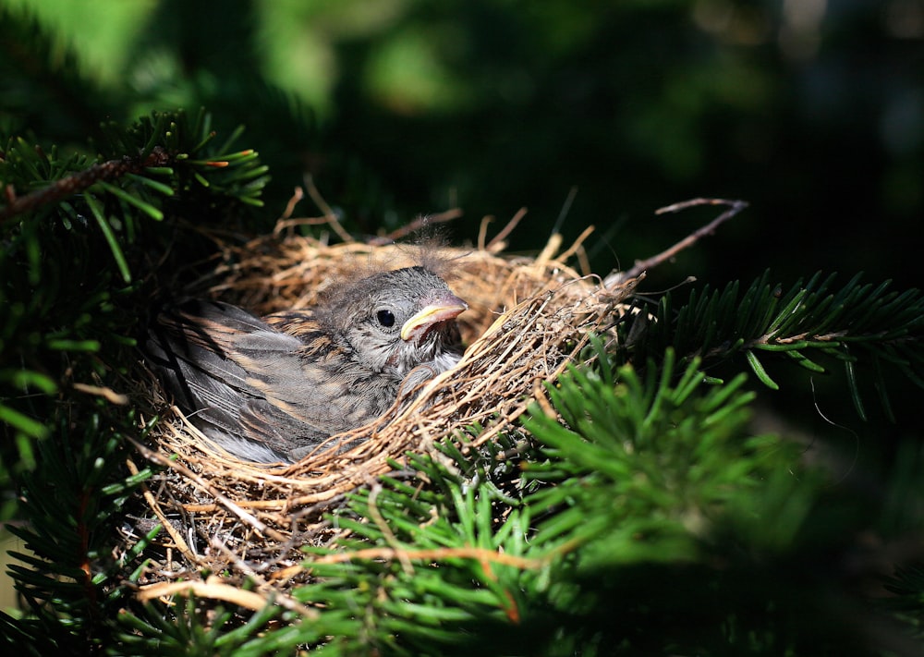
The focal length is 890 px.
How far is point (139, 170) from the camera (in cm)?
16.5
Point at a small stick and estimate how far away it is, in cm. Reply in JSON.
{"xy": [685, 241], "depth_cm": 18.9}
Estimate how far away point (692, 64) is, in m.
0.29
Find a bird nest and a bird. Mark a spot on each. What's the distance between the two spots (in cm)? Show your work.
Bird nest: pixel (449, 405), depth ≈ 19.0 cm
Bird: pixel (304, 360), depth ≈ 24.3 cm
Offset across the image ≈ 4.1 cm
Depth offset = 24.3 − 19.0 = 5.3 cm
Distance = √(offset across the image² + depth offset²) = √(4.1² + 5.3²) = 6.7 cm
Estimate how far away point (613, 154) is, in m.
0.30
